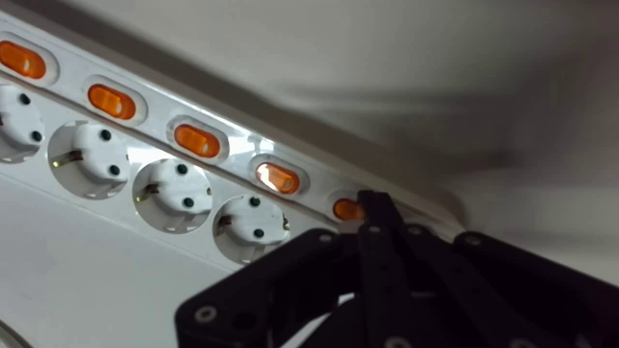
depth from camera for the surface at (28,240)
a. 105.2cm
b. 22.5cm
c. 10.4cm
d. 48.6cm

b

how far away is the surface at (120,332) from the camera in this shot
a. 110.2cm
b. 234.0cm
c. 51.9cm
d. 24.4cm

d

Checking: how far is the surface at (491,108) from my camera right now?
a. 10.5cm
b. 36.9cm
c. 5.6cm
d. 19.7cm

d

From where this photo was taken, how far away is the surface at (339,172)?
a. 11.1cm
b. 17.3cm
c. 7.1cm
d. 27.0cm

b

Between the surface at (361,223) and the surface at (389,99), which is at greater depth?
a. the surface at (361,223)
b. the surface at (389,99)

b

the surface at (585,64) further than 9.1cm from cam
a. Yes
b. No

a

